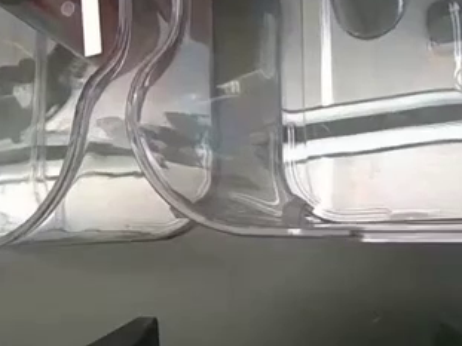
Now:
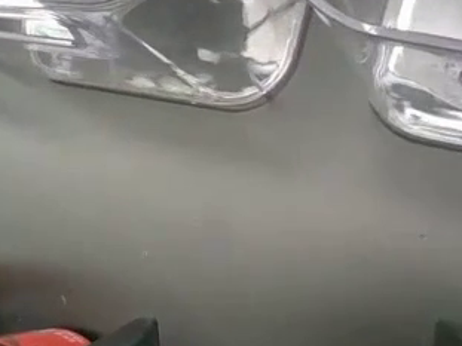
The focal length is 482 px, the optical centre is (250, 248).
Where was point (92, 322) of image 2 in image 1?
out of view
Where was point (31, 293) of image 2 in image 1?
out of view
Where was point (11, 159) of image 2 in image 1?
out of view
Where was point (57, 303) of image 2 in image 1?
out of view
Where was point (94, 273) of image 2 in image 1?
out of view
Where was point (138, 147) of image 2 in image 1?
[88, 292]
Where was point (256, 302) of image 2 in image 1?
out of view
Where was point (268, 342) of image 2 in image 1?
out of view
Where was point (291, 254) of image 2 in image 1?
out of view
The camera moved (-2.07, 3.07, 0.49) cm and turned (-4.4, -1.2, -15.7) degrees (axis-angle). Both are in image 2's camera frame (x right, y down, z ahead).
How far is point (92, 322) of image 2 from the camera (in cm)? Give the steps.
In image 1: out of view, so can't triangulate
Estimated depth ≈ 23.6 cm
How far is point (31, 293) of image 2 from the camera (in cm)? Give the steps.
In image 1: out of view, so can't triangulate
Estimated depth ≈ 24.7 cm
